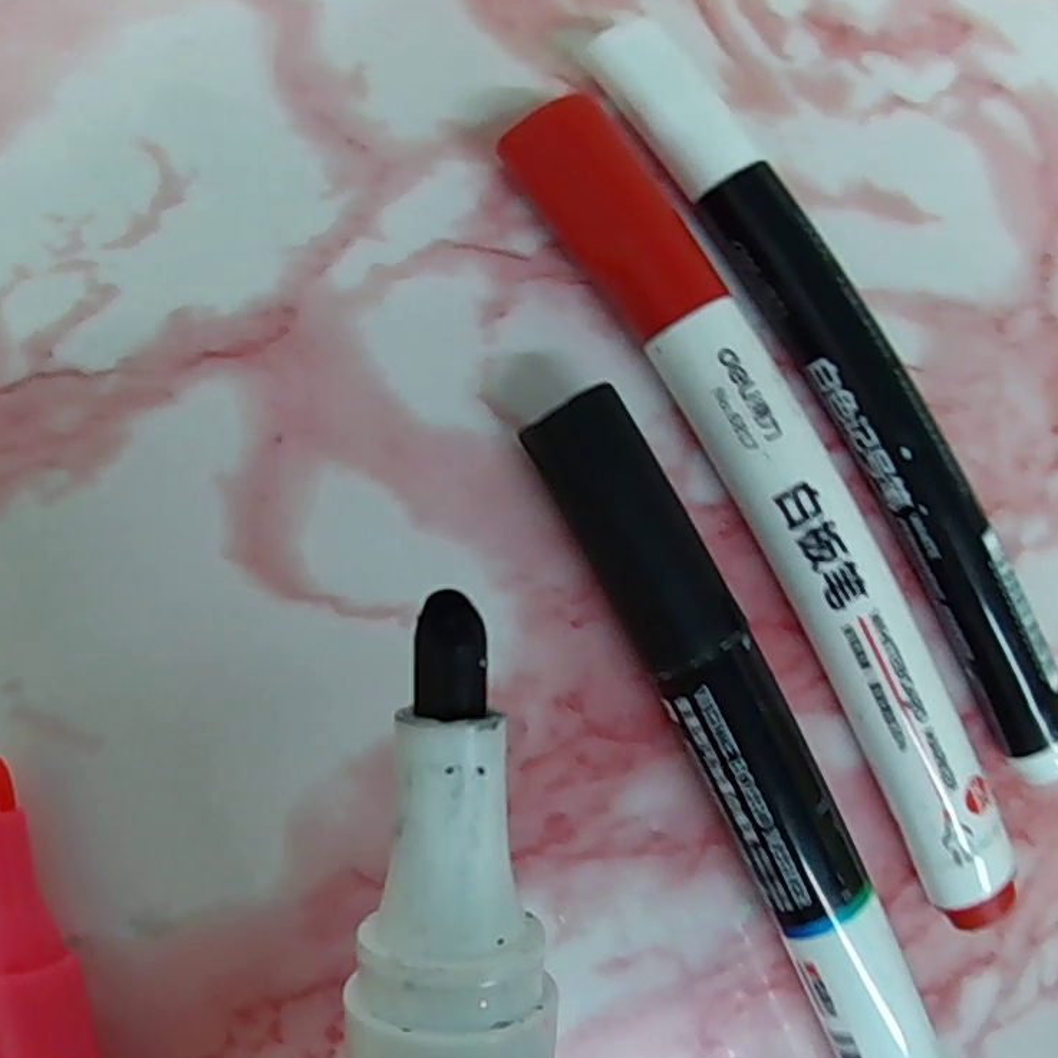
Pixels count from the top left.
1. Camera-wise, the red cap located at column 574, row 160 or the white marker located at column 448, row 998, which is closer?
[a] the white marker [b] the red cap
[a] the white marker
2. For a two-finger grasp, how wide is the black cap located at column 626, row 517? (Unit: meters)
0.015 m
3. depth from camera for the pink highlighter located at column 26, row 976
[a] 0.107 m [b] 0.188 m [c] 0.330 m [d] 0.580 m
[a] 0.107 m
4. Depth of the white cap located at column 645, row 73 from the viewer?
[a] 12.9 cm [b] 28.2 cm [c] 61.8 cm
[a] 12.9 cm
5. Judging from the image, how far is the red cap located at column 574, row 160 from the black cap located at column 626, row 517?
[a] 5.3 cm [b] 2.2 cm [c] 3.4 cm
[a] 5.3 cm
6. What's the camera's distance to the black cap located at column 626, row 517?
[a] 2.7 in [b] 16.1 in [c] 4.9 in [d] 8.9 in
[c] 4.9 in
